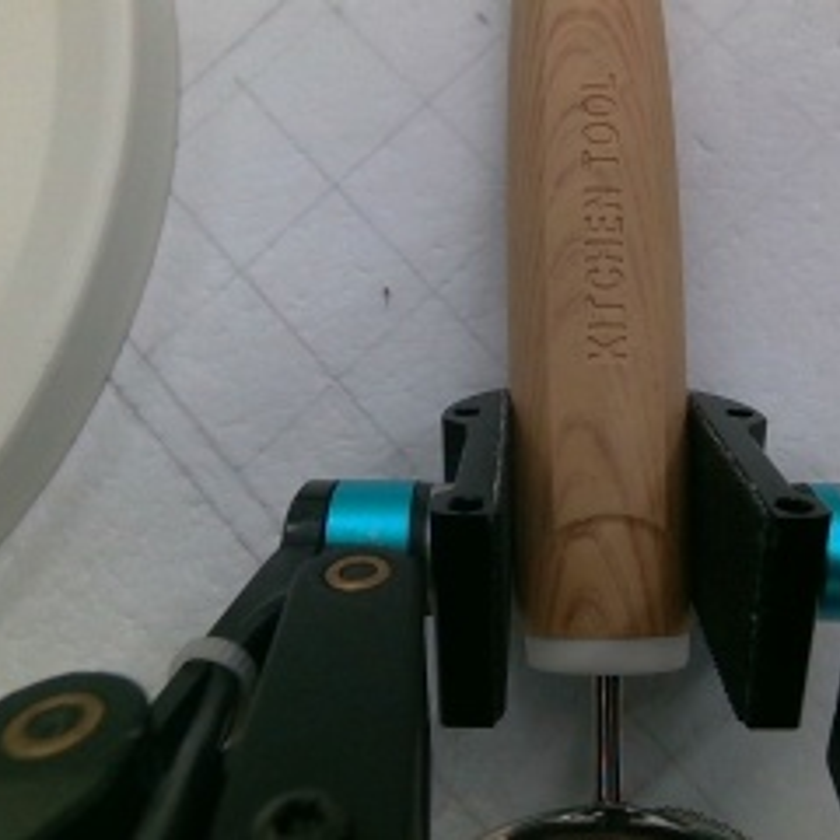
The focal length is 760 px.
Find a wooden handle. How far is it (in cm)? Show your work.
Location: (593, 194)
Edge pixels: (511, 337), (679, 334)
Apparent size = √((679 - 511)² + (337 - 334)²) = 168 px
Physical size ≈ 1.9 cm
Distance = focal length · physical size / apparent size = 760 · 1.9 / 168 = 8.6 cm
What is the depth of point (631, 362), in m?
0.083
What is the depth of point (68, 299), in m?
0.109
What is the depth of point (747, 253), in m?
0.113
